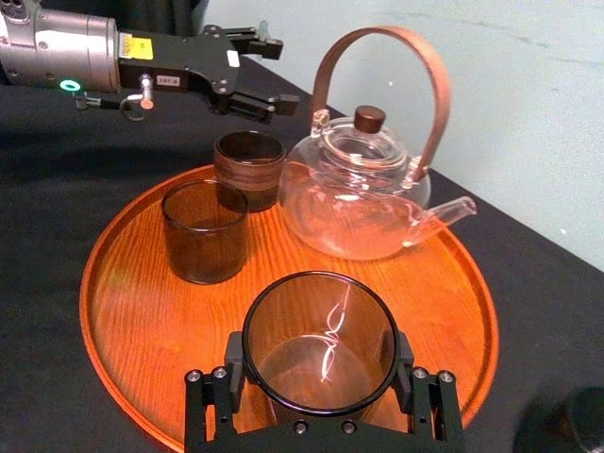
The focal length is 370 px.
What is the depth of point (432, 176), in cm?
50.7
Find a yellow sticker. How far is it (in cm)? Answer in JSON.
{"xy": [135, 45], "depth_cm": 31.7}
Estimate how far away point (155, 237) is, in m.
0.340
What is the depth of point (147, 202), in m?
0.370
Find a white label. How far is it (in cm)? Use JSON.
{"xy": [168, 79], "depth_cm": 32.4}
